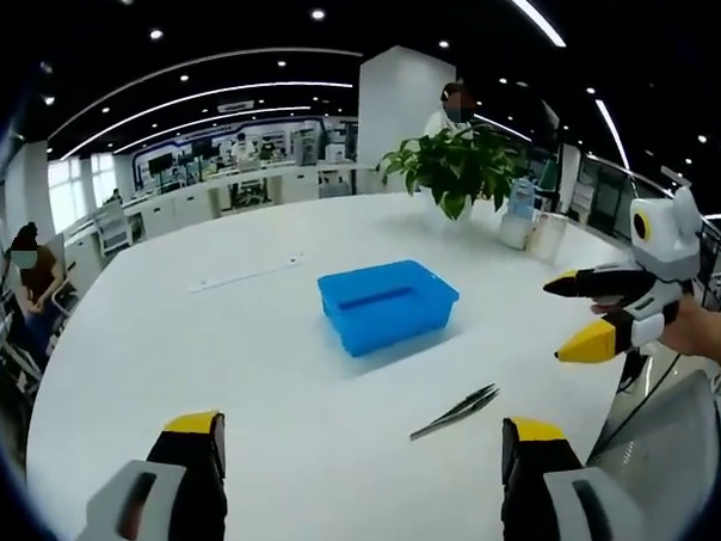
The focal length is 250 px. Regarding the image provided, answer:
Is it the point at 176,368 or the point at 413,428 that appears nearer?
the point at 413,428

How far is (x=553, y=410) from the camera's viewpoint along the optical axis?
0.657ft

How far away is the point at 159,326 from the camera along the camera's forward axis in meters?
0.327

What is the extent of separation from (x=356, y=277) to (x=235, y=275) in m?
0.270

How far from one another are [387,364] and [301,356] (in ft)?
0.352

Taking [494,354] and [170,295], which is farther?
[170,295]

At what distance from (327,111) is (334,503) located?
5440 millimetres

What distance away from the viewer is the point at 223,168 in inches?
155.13

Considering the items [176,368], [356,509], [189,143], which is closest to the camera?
[356,509]

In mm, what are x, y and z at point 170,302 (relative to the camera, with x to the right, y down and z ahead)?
(-373, 53, 387)

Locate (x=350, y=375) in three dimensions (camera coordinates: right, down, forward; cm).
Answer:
(-1.2, 12.0, 27.2)

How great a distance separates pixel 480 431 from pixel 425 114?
2.827m

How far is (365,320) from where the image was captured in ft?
1.161

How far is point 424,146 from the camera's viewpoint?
605mm

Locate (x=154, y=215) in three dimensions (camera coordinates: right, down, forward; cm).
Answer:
(-198.3, -58.6, 179.6)

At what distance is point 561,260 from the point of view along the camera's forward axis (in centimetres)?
58.7

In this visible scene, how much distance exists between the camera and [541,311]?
375mm

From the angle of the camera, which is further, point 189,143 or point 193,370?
point 189,143

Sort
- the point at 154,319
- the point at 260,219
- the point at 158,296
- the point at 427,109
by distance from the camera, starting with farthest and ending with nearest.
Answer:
1. the point at 427,109
2. the point at 260,219
3. the point at 158,296
4. the point at 154,319

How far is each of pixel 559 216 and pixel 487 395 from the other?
55.9cm

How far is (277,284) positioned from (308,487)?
34.9cm

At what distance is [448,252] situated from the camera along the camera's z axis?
22.85 inches

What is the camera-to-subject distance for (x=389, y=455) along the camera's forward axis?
18.4 centimetres
